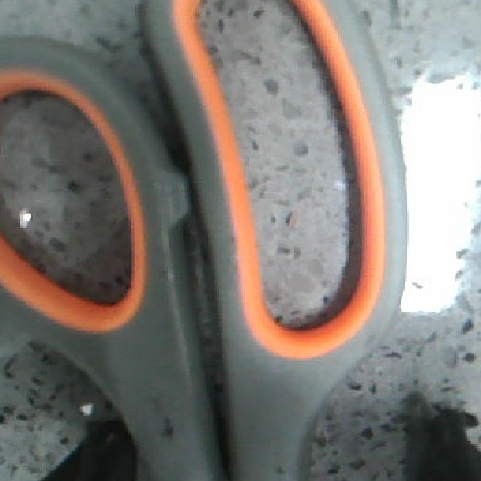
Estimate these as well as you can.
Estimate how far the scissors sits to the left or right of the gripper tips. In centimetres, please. 0.9 centimeters left.
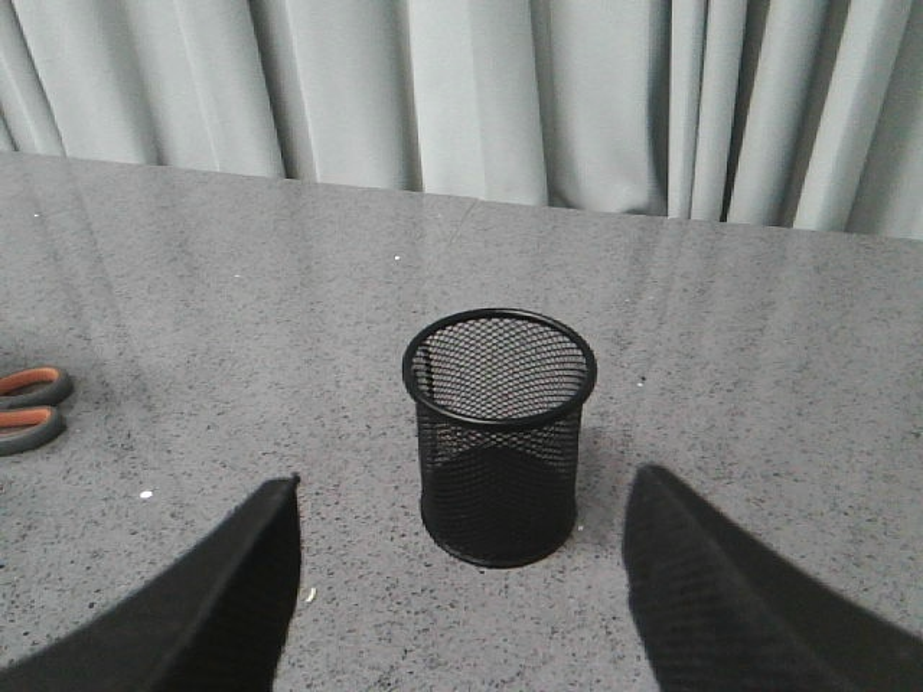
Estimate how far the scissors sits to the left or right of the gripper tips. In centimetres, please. 27.2 centimeters left.
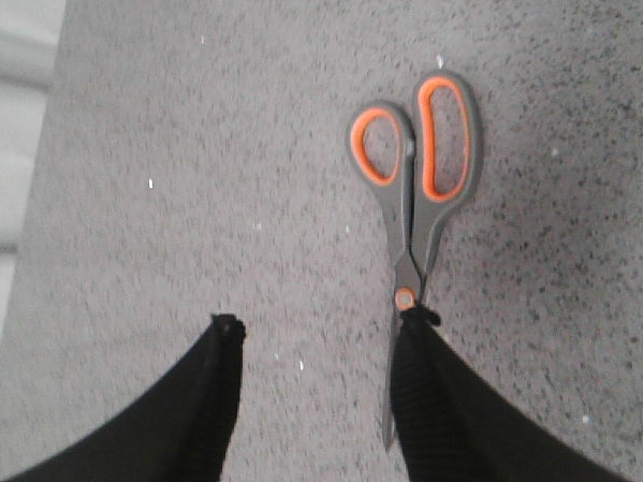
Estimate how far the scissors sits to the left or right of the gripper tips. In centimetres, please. 5.4 centimeters right.
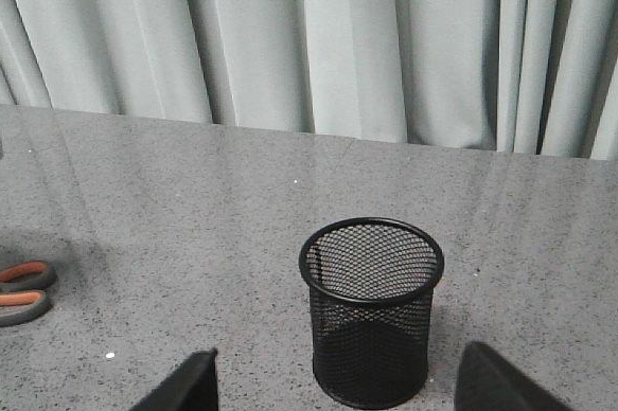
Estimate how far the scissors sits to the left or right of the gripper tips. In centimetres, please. 25.5 centimeters left.
